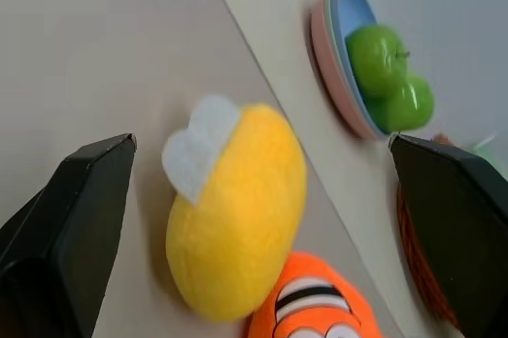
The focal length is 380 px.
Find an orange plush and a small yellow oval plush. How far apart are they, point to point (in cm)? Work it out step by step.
Orange plush: at (313, 311), depth ~ 17.5 cm
Small yellow oval plush: at (235, 166), depth ~ 15.9 cm
Difference across the image ~ 7.8 cm
Depth difference = 17.5 - 15.9 = 1.6 cm
Straight-line distance = sqrt(difference across the image**2 + depth difference**2) = sqrt(7.8**2 + 1.6**2) = 8.0 cm
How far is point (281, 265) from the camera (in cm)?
16.9
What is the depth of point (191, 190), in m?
0.148
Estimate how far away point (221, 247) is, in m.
0.142
